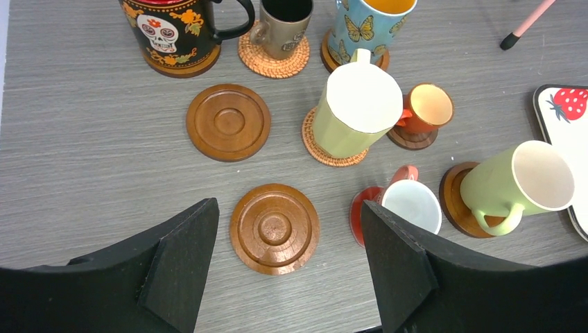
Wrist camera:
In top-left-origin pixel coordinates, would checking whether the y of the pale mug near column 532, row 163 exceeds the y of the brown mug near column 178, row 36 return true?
yes
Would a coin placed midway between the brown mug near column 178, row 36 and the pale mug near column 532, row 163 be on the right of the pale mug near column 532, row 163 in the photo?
no
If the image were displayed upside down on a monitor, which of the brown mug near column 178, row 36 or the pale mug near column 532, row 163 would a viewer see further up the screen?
the pale mug
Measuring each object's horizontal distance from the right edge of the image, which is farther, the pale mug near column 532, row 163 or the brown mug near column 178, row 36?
the brown mug
